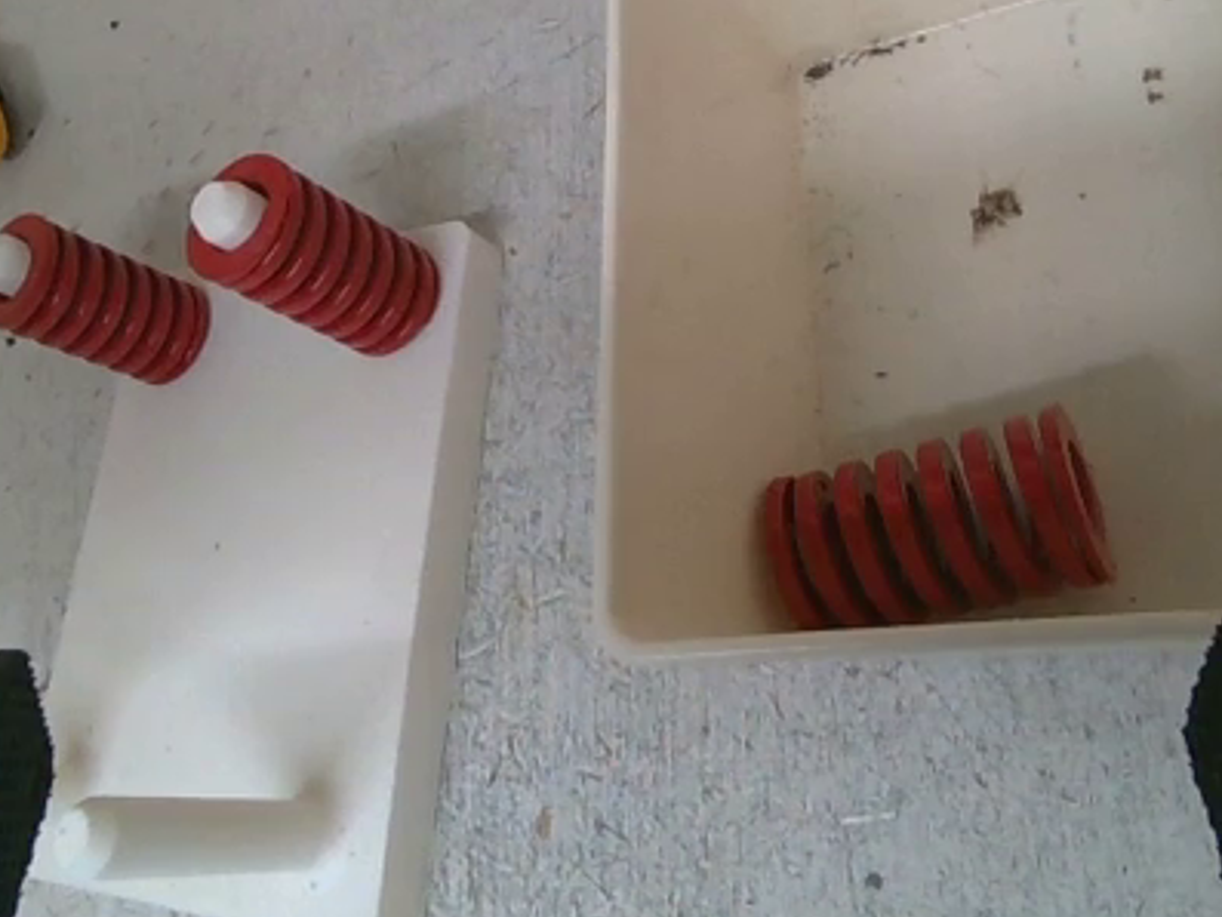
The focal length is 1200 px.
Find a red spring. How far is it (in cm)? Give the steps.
Position in the image: (897, 540)
Edge pixels: (775, 575), (1093, 491)
Apparent span = √((1093 - 775)² + (575 - 491)²) = 329 px
Real span ≈ 5.2 cm
Depth = focal length × real span / apparent span = 1200 × 5.2 / 329 = 19.0 cm
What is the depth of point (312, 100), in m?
0.360
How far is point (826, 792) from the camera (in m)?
0.212
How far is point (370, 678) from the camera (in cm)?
25.5
